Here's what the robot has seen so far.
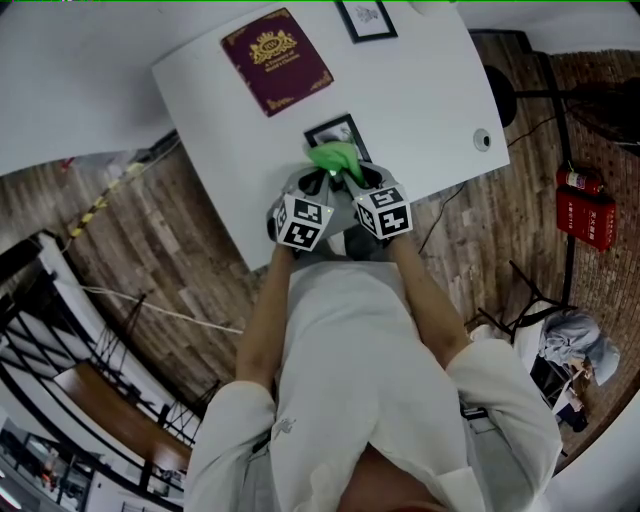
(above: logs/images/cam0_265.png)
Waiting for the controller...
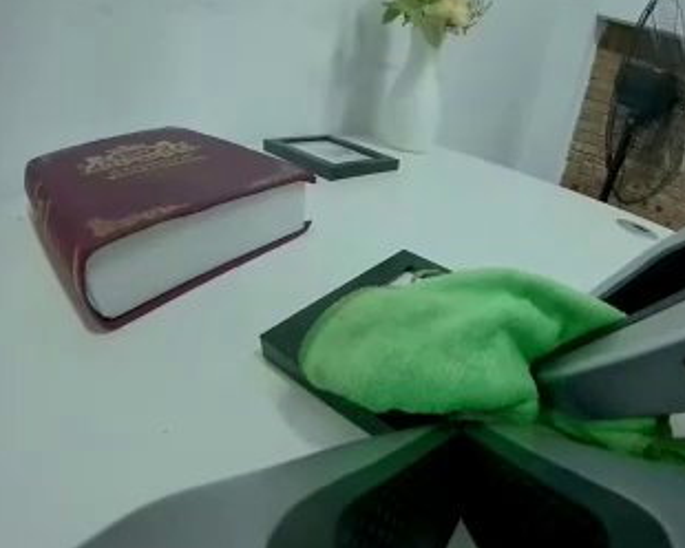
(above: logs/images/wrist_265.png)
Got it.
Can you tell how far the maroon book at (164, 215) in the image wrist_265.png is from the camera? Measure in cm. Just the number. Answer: 17.2
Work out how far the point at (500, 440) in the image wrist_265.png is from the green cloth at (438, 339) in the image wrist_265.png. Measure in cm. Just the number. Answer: 3.9
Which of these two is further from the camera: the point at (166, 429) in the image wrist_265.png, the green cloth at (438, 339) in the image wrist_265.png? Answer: point at (166, 429) in the image wrist_265.png
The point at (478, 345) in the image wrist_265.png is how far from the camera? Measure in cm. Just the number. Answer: 9.8
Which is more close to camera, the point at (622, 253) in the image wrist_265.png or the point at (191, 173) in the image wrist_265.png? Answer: point at (191, 173) in the image wrist_265.png
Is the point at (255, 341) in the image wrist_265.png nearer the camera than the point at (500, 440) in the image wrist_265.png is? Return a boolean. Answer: False
